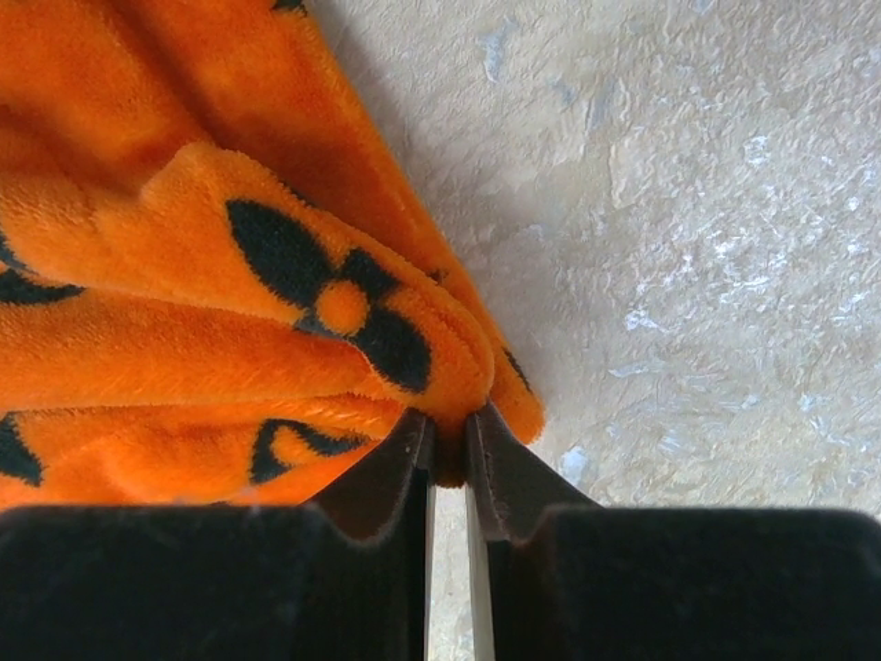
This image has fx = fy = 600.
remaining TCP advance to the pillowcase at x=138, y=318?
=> approximately 1.6 centimetres
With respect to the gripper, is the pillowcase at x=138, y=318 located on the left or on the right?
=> left
